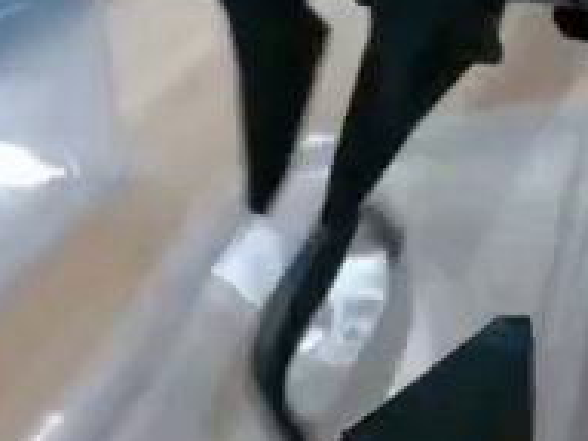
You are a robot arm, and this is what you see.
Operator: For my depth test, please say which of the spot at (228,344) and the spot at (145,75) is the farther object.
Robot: The spot at (145,75)
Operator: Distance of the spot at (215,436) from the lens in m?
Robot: 0.370 metres
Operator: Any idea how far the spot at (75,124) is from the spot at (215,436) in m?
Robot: 0.161 metres
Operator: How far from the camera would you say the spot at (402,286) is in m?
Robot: 0.419 metres
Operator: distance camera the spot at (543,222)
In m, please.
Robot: 0.442 metres
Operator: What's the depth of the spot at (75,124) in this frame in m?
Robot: 0.460 metres
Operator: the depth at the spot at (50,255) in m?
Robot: 0.462 metres
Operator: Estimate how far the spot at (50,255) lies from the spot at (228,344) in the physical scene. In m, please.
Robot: 0.100 metres
